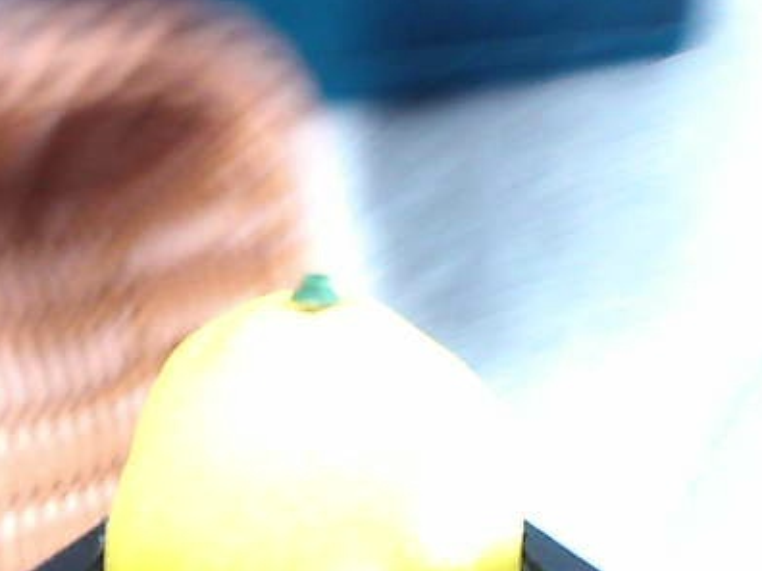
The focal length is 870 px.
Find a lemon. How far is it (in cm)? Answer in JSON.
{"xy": [316, 545], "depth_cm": 8.9}
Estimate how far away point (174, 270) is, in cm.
23.2
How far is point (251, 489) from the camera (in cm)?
9.1
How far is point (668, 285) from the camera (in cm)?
37.3
